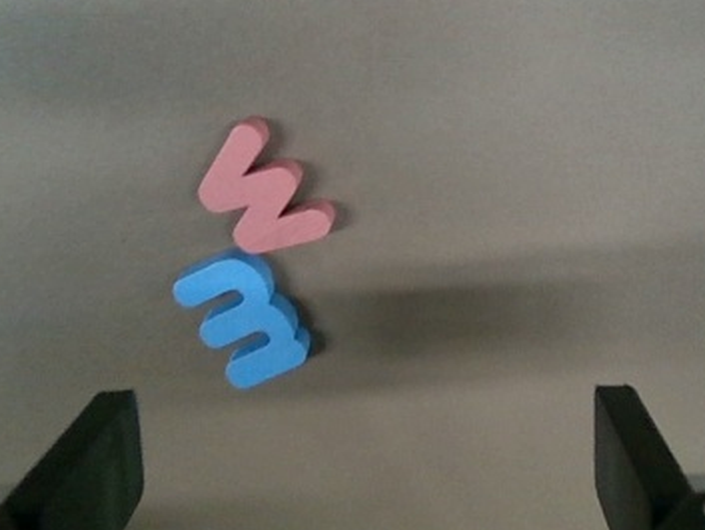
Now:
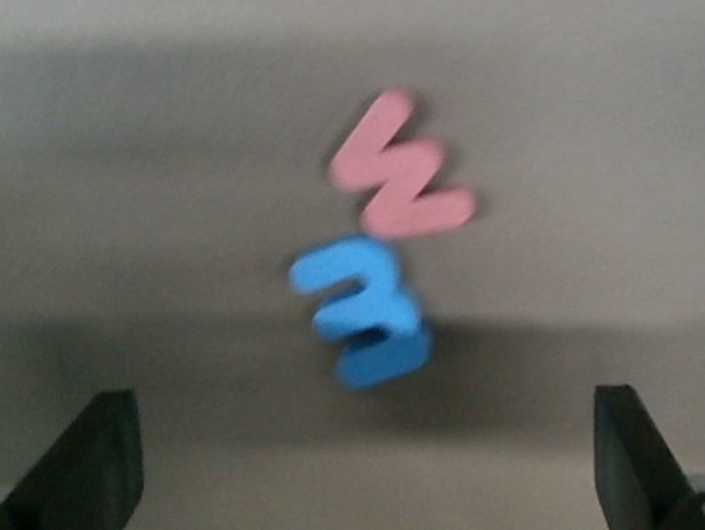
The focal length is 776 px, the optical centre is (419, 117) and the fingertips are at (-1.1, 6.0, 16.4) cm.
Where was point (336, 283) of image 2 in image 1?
[216, 296]
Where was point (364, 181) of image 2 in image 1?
[230, 203]
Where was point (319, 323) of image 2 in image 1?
[206, 332]
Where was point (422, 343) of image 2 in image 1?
[302, 342]
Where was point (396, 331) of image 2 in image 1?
[276, 335]
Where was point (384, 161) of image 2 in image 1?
[246, 185]
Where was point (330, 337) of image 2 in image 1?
[217, 343]
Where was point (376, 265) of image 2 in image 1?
[251, 276]
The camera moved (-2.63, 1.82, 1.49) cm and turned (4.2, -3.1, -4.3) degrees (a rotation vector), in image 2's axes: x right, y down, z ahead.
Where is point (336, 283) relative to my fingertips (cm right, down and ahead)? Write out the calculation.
In image 1: (216, 296)
Lens distortion: small
Corrected for the turn = (216, 296) rotated by (-4.2, 3.1, 4.3) degrees = (242, 340)
Shift in x = 242 − 336 = -94 px
Pixels from centre = 242 − 419 = -177 px
Depth = (focal length × move right − pixels from centre × move ahead) ÷ shift = (776 × (-2.63) − (-177) × 1.49) ÷ (-94) = (-2040.88 − (-263.73)) ÷ (-94) = -1777.15 ÷ (-94) = 18.9 cm
Right of the camera = (x − centre x) × depth ÷ focal length = (336 − 419) × 18.9 ÷ 776 = -2.0 cm
Down from the camera = (y − centre y) × depth ÷ focal length = (283 − 117) × 18.9 ÷ 776 = 4.0 cm
From the fingertips = (right, down, depth) − fingertips = (-2.0, 4.0, 18.9) − (-1.1, 6.0, 16.4) = (-0.9, -2.0, 2.5) cm
Between the fingers? no
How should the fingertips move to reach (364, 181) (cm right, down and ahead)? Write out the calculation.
In image 1: (230, 203)
Lens distortion: small
Corrected for the turn = (230, 203) rotated by (-4.2, 3.1, 4.3) degrees = (264, 247)
Shift in x = 264 − 364 = -100 px
Pixels from centre = 264 − 419 = -155 px
Depth = (focal length × move right − pixels from centre × move ahead) ÷ shift = (776 × (-2.63) − (-155) × 1.49) ÷ (-100) = (-2040.88 − (-230.95)) ÷ (-100) = -1809.93 ÷ (-100) = 18.1 cm
Right of the camera = (x − centre x) × depth ÷ focal length = (364 − 419) × 18.1 ÷ 776 = -1.3 cm
Down from the camera = (y − centre y) × depth ÷ focal length = (181 − 117) × 18.1 ÷ 776 = 1.5 cm
From the fingertips = (right, down, depth) − fingertips = (-1.3, 1.5, 18.1) − (-1.1, 6.0, 16.4) = (-0.2, -4.5, 1.7) cm
Between the fingers? no
